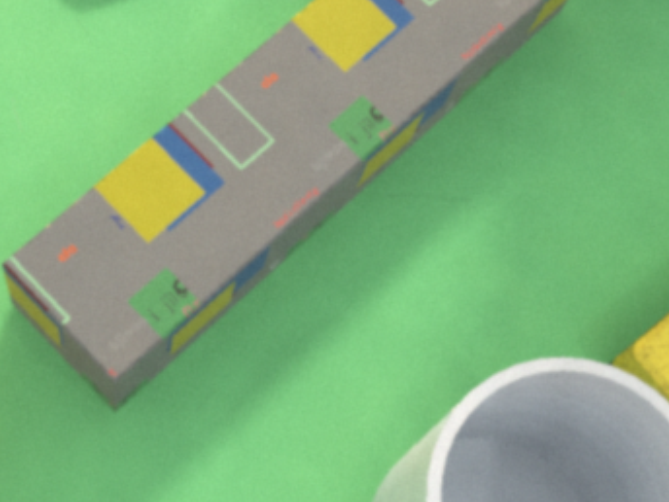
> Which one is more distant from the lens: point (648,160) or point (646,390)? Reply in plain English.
From the camera's viewpoint, the farther of point (648,160) and point (646,390) is point (648,160).
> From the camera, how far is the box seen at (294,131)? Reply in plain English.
The range from the camera to the box seen at (294,131) is 40.8 cm.
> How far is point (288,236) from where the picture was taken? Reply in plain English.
Point (288,236) has a depth from the camera of 41.0 cm.
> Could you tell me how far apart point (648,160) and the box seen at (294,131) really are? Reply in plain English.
The distance separating point (648,160) and the box seen at (294,131) is roughly 12.3 cm.
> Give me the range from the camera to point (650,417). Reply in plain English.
In camera coordinates, point (650,417) has a depth of 35.2 cm.
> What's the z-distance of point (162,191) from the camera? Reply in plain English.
The distance from the camera to point (162,191) is 39.7 cm.
